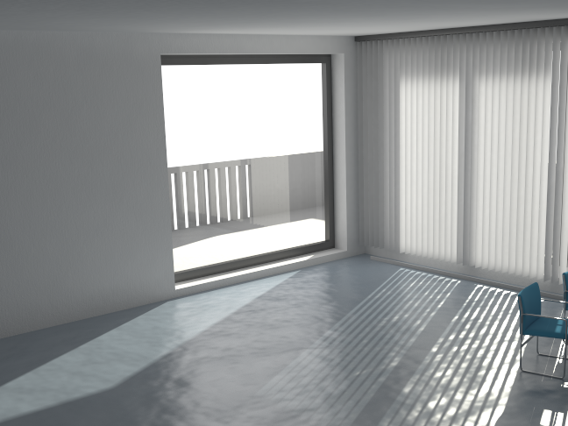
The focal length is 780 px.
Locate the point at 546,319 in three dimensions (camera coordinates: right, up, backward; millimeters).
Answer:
(2420, -981, -7101)

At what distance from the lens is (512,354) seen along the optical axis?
7.35m

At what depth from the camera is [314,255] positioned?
37.1 ft

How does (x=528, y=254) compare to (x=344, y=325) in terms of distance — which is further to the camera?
(x=528, y=254)

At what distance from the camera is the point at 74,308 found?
8.85 metres

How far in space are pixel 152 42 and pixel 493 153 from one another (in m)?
4.33

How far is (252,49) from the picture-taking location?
10058 millimetres

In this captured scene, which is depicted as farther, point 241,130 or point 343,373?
point 241,130

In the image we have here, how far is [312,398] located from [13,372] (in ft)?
9.54

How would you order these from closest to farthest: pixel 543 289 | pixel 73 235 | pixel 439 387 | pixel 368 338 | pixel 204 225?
pixel 439 387, pixel 368 338, pixel 73 235, pixel 543 289, pixel 204 225

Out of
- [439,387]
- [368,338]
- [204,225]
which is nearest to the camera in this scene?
[439,387]

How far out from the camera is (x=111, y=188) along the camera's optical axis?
8983 millimetres

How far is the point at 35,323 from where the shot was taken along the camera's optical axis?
8561mm

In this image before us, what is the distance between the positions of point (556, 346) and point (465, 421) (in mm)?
2023

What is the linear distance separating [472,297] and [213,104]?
409 cm

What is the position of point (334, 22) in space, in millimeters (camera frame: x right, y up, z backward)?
(529, 1995, -8222)

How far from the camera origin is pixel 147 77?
9.13m

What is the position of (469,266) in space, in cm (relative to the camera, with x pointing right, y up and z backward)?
(247, -72, -1032)

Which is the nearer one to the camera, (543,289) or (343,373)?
(343,373)

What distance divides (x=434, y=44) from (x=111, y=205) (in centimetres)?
465

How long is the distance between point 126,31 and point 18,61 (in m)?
1.21

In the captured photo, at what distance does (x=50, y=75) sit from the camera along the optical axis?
8.38 meters

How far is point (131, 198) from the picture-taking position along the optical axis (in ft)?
30.1
